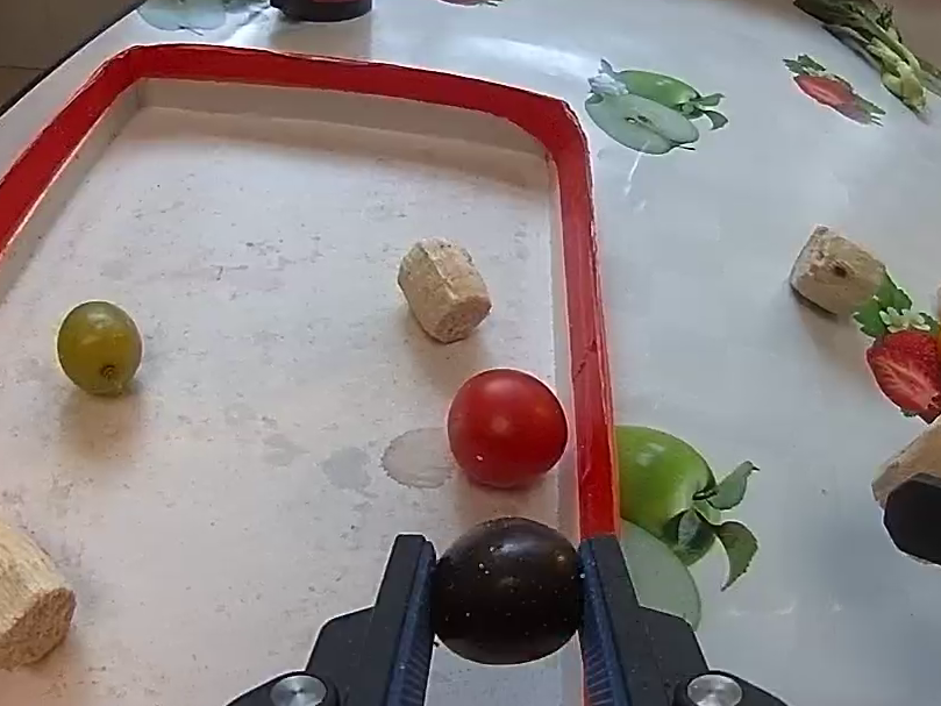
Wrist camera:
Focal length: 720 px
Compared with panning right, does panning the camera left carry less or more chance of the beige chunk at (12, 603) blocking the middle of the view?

more

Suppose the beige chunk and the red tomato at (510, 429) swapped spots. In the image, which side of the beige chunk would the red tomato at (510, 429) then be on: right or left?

left

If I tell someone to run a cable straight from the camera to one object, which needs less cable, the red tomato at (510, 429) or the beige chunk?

the beige chunk

